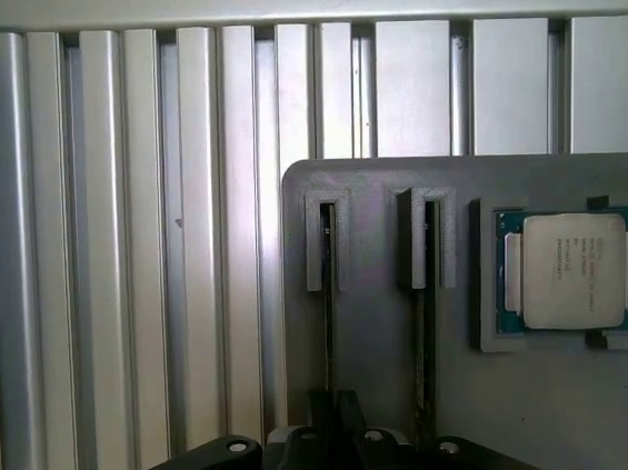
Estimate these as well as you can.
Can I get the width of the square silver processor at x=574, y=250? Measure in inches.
Around 1.5 in, I'd say.
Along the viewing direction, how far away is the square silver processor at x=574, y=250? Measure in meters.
It's 0.157 m away.
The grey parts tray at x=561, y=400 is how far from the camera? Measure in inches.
The depth is 6.8 in.
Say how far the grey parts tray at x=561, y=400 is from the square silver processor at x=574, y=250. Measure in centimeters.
Close to 6.2 cm.
